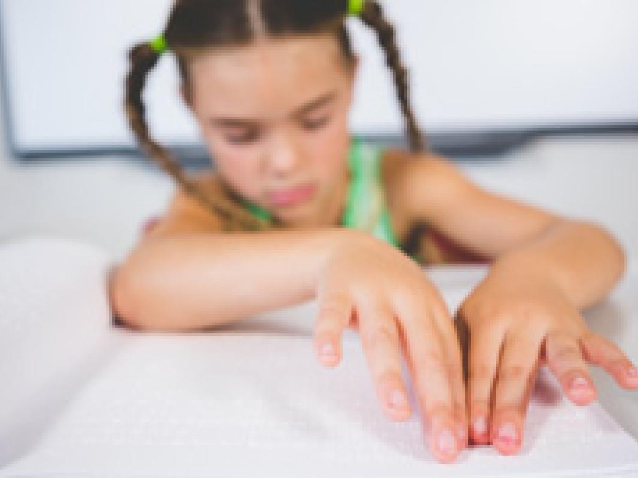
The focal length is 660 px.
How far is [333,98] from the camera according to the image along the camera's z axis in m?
0.56

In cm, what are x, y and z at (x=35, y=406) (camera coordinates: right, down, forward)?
(-13, 8, 31)

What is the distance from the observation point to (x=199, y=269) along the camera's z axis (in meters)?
0.42

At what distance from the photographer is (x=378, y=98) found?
4.03 feet

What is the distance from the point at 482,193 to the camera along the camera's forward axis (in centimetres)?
66

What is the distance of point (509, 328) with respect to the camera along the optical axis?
31 centimetres

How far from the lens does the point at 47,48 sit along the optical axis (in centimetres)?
125

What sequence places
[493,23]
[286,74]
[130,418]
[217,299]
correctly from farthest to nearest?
[493,23]
[286,74]
[217,299]
[130,418]

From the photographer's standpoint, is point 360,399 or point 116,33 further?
point 116,33

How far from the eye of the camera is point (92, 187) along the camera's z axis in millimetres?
1295

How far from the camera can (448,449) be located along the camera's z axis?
228 mm

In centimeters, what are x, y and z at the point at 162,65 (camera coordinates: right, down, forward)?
(-30, -33, 126)

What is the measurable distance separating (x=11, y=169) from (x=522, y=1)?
1011mm

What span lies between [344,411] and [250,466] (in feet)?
0.19

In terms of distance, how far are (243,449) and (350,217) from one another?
478 mm

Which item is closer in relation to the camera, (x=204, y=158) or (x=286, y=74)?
(x=286, y=74)

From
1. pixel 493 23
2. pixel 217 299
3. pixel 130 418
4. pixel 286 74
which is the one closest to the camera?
pixel 130 418

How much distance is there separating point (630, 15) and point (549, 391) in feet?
3.64

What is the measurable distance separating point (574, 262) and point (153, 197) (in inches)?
38.7

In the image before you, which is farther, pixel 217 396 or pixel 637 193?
pixel 637 193

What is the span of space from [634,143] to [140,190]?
941mm

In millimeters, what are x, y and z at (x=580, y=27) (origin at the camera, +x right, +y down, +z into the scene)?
(477, -386, 1196)

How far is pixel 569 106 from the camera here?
1.22 meters
